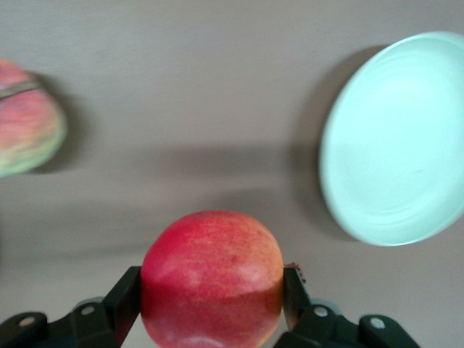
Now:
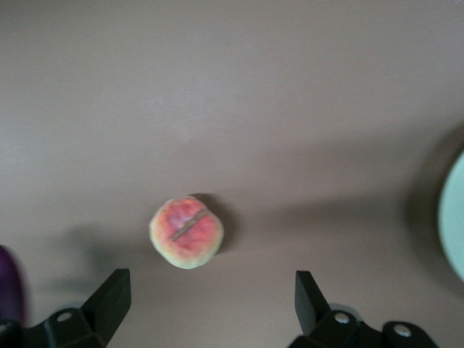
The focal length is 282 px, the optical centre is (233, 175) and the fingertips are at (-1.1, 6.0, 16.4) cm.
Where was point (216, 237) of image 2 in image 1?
[50, 129]
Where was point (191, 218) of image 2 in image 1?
[4, 88]
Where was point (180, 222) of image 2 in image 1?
out of view
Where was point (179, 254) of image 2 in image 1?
out of view
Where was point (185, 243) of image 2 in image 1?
out of view
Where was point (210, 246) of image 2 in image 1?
[37, 138]
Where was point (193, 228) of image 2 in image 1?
[4, 103]
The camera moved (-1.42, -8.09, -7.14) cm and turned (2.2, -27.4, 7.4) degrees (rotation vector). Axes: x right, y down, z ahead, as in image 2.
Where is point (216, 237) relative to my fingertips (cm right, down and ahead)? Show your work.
Match in image 1: (50, 129)
Lens distortion: small
Corrected for the turn = (50, 129) rotated by (-2.2, 27.4, -7.4) degrees = (203, 159)
Parallax in y = 159 − 237 = -78 px
Pixels from centre = 159 − 175 = -16 px
Depth = (focal length × move down − pixels from centre × move ahead) / parallax = (282 × (-8.09) − (-16) × (-7.14)) / (-78) = (-2281.38 − 114.24) / (-78) = -2395.62 / (-78) = 30.7 cm
Right of the camera = (x − centre x) × depth / focal length = (216 − 233) × 30.7 / 282 = -1.9 cm
Down from the camera = (y − centre y) × depth / focal length = (237 − 175) × 30.7 / 282 = 6.7 cm
Offset = (right, down, depth) − fingertips = (-1.9, 6.7, 30.7) − (-1.1, 6.0, 16.4) = (-0.8, 0.7, 14.3) cm
Between the fingers? no
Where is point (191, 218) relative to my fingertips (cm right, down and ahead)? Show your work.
Match in image 1: (4, 88)
Lens distortion: small
Corrected for the turn = (4, 88) rotated by (-2.2, 27.4, -7.4) degrees = (169, 133)
Parallax in y = 133 − 218 = -85 px
Pixels from centre = 133 − 175 = -42 px
Depth = (focal length × move down − pixels from centre × move ahead) / parallax = (282 × (-8.09) − (-42) × (-7.14)) / (-85) = (-2281.38 − 299.88) / (-85) = -2581.26 / (-85) = 30.4 cm
Right of the camera = (x − centre x) × depth / focal length = (191 − 233) × 30.4 / 282 = -4.5 cm
Down from the camera = (y − centre y) × depth / focal length = (218 − 175) × 30.4 / 282 = 4.6 cm
Offset = (right, down, depth) − fingertips = (-4.5, 4.6, 30.4) − (-1.1, 6.0, 16.4) = (-3.4, -1.4, 14.0) cm
Between the fingers? no
